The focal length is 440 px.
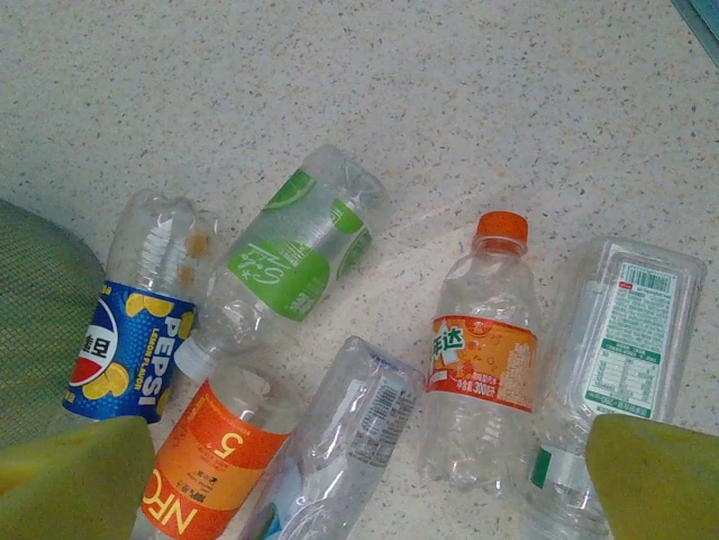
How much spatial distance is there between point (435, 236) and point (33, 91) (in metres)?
0.364

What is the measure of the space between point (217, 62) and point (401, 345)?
26.5 centimetres

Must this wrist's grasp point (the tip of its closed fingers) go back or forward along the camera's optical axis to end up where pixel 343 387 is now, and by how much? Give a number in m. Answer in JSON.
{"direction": "forward", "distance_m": 0.145}

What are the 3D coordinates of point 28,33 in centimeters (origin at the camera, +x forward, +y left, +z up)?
(38.6, 29.4, 21.3)

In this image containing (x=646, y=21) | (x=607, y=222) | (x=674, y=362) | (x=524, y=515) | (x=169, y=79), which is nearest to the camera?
(x=674, y=362)

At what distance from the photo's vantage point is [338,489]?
0.756 feet

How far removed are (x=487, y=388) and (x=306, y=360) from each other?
0.124 metres

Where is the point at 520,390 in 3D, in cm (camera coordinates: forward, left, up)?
(22.3, -8.1, -5.9)

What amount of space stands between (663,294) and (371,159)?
0.195m

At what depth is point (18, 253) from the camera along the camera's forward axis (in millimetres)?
254

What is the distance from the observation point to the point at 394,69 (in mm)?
324

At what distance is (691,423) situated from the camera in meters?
0.251

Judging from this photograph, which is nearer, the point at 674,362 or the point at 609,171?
the point at 674,362

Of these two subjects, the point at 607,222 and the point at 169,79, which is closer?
the point at 607,222

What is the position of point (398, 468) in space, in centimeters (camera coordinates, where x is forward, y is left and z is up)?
(27.1, -2.3, -12.0)

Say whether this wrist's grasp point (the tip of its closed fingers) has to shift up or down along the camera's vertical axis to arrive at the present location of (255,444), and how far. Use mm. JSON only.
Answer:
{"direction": "down", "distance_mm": 54}

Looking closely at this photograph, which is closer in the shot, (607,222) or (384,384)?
(384,384)

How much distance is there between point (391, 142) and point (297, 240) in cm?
11.4

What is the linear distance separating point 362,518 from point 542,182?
0.797 ft

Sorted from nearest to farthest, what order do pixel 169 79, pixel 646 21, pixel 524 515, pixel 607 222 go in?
pixel 524 515
pixel 607 222
pixel 646 21
pixel 169 79

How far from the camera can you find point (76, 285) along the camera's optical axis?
0.290 meters

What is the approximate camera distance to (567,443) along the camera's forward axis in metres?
0.221

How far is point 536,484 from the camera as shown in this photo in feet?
0.737

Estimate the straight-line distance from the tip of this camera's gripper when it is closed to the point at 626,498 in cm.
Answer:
5.0

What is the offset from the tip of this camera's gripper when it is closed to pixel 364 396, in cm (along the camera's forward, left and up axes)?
(13.9, 0.0, -3.0)

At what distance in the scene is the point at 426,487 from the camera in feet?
0.874

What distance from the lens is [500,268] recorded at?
0.800 feet
